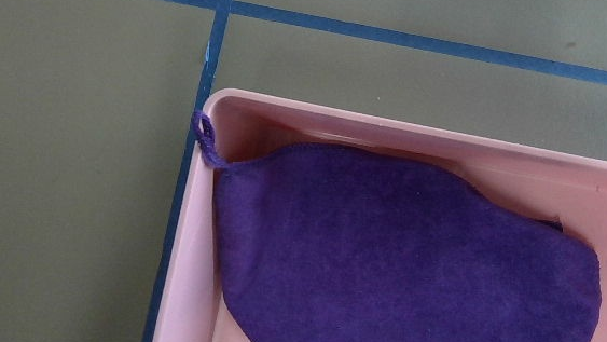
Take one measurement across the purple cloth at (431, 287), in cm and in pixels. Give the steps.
Actual size ~ 26.1 cm
Opposite edges: (217, 242), (596, 323)
Size in pixels = sqrt((596 - 217)**2 + (323 - 242)**2) = 388 px
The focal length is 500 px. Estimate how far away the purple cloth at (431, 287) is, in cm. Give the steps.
Distance from the camera = focal length * actual size / size in pixels = 500 * 26.1 / 388 = 33.6 cm
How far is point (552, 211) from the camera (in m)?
0.363
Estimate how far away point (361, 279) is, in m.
0.353
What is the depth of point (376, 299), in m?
0.352
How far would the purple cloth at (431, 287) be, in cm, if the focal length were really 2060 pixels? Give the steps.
Distance from the camera = focal length * actual size / size in pixels = 2060 * 26.1 / 388 = 138.6 cm
